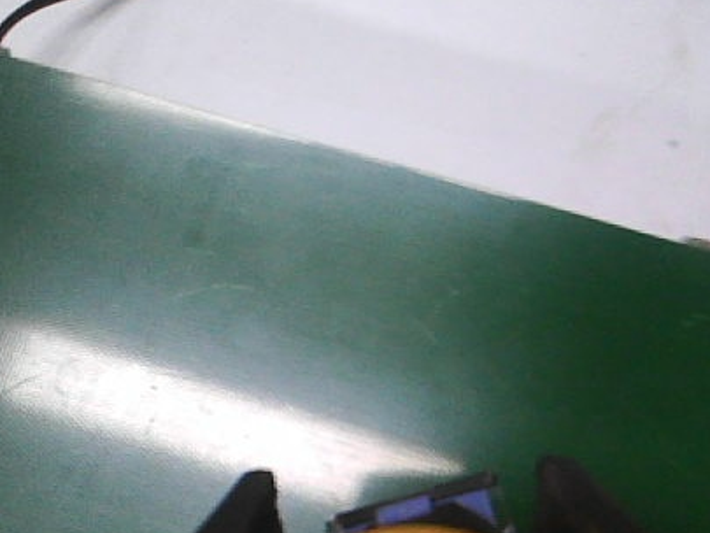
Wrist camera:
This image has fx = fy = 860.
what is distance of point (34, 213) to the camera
224 mm
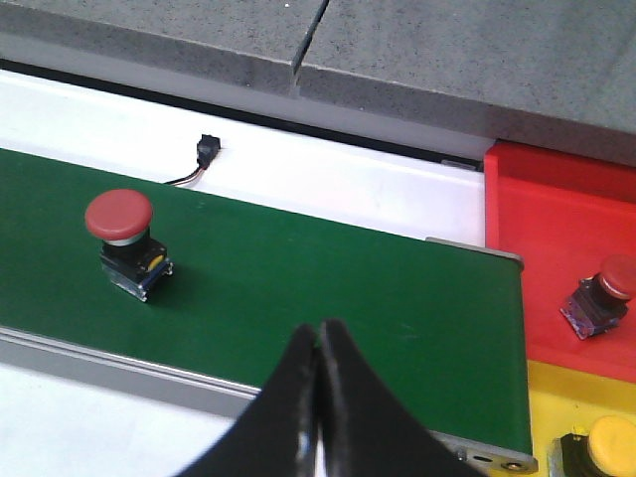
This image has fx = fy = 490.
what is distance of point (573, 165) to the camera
512 mm
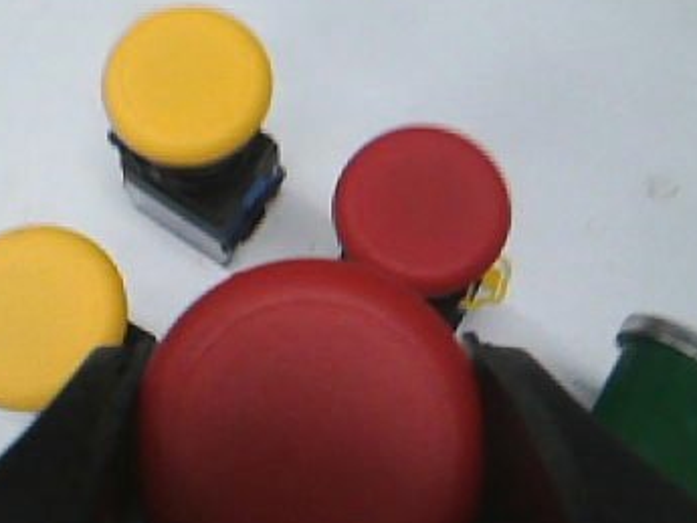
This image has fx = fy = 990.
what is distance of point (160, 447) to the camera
106 mm
